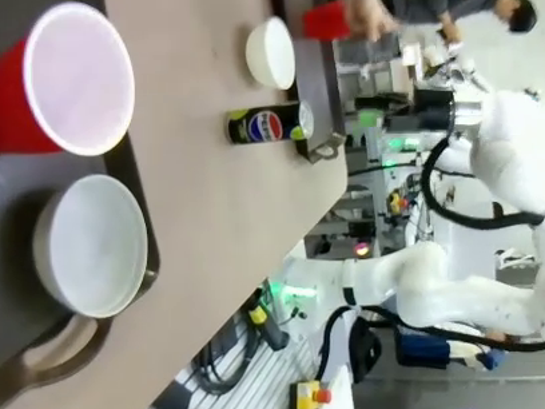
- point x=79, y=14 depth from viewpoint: 28.1 centimetres
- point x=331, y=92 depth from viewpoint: 114.7 centimetres
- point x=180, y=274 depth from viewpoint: 56.4 centimetres
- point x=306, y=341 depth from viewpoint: 131.3 centimetres
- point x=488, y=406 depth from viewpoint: 372.5 centimetres
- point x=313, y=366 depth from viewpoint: 134.5 centimetres
